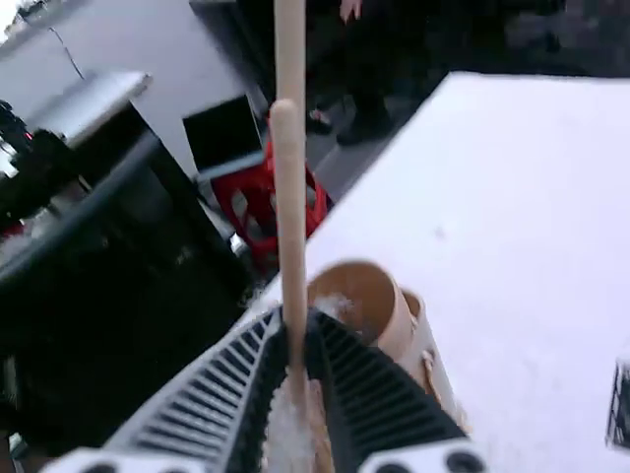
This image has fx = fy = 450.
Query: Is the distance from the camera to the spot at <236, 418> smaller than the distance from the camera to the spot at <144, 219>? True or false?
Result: True.
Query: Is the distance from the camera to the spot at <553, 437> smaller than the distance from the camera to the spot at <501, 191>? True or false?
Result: True.
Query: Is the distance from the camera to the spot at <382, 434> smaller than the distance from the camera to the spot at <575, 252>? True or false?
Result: True.
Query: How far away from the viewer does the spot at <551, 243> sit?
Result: It's roughly 431 mm from the lens.
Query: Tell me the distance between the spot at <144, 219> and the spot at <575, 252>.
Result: approx 504 mm
